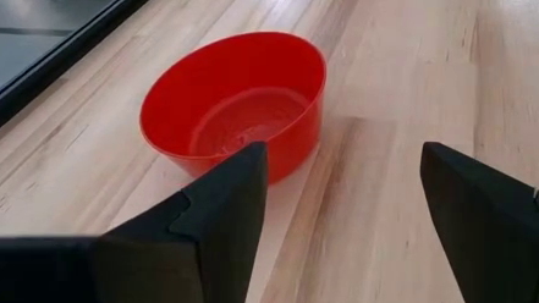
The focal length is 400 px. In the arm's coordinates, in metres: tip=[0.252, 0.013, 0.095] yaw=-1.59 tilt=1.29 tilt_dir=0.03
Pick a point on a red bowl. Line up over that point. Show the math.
Red bowl: pixel (237, 103)
Where the gripper would land: below the picture
Error right in the picture ≈ -0.083 m
Error up in the picture ≈ 0.164 m
Picture right, in the arm's axes = (cos(yaw), sin(yaw)) = (cos(-1.59), sin(-1.59)) = (-0.019, -1.000)
Picture up, in the arm's axes = (-sin(yaw), cos(yaw)) = (1.000, -0.019)
Move = error right × picture right + error up × picture up = -0.083 × (-0.019, -1.000) + 0.164 × (1.000, -0.019) = (0.166, 0.080) m
New position = tip + move = (0.252, 0.013) + (0.166, 0.080) = (0.418, 0.093) m
Length of the move = √(0.166² + 0.080²) = 0.184 m
Lined up already (within 0.02 m)? 0.184 ≥ 0.02, so no
